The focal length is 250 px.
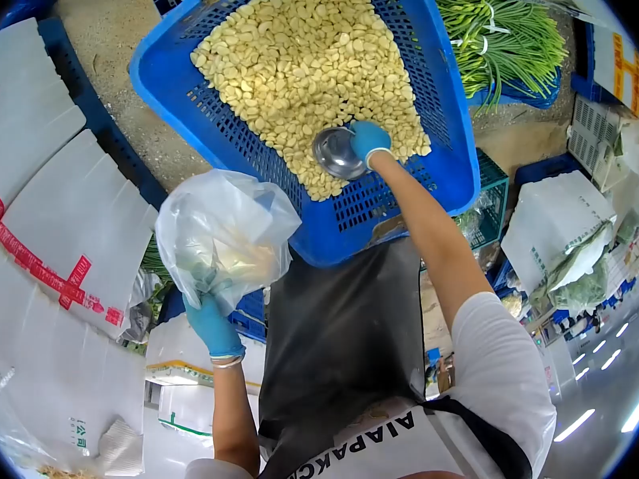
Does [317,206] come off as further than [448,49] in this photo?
Yes

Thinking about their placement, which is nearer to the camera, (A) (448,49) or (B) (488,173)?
(A) (448,49)

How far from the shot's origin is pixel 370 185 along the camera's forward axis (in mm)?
648

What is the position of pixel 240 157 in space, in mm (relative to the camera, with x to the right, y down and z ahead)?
(-145, -151, 419)

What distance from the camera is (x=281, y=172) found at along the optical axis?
0.567m

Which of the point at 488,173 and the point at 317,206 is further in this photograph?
the point at 488,173

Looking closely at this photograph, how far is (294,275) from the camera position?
0.561m

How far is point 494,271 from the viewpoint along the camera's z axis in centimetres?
163.2

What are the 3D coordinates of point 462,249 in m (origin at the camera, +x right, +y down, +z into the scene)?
(0.211, 0.015, 0.319)

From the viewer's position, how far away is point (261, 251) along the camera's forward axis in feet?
1.378

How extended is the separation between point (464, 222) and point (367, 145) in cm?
63.3

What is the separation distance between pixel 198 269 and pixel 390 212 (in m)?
0.428

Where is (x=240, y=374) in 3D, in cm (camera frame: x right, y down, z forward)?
(-12.9, 22.4, 34.8)

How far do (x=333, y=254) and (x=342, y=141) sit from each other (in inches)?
11.86

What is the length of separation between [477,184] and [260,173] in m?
0.446

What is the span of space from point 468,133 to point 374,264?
322 millimetres

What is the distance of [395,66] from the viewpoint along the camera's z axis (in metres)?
0.411

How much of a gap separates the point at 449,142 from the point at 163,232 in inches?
21.55

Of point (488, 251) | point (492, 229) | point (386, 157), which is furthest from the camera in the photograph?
point (488, 251)

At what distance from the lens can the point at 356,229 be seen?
0.593 meters

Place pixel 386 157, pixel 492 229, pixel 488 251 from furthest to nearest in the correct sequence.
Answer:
pixel 488 251
pixel 492 229
pixel 386 157

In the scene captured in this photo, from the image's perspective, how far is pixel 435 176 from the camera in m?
0.544

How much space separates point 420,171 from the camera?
0.575 metres
